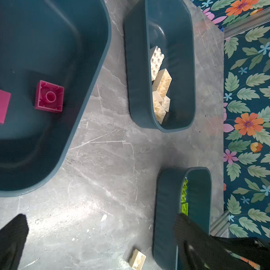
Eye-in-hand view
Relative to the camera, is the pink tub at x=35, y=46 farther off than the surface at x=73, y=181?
No
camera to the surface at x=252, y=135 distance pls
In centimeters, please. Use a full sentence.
The range from the camera to the surface at x=252, y=135 is 69.9 cm.
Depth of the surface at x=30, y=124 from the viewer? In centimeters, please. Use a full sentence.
The distance from the camera to the surface at x=30, y=124 is 17.7 cm.
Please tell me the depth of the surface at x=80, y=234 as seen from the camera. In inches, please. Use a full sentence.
Measured from the camera, the surface at x=80, y=234 is 9.3 in away.
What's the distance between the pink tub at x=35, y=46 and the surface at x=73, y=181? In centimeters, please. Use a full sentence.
In the real scene, the pink tub at x=35, y=46 and the surface at x=73, y=181 are separated by 19.0 cm, point to point.
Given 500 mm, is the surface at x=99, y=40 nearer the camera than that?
Yes
